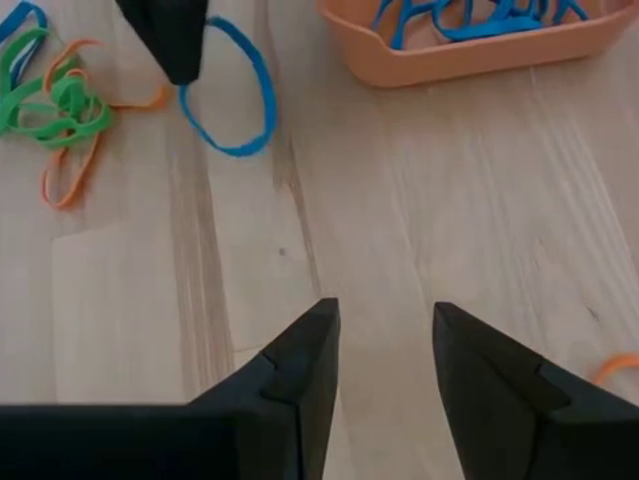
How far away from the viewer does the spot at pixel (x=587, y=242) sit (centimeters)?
18.5
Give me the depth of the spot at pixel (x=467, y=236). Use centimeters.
19.7
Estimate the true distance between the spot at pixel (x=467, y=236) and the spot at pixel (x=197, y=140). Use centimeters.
15.0
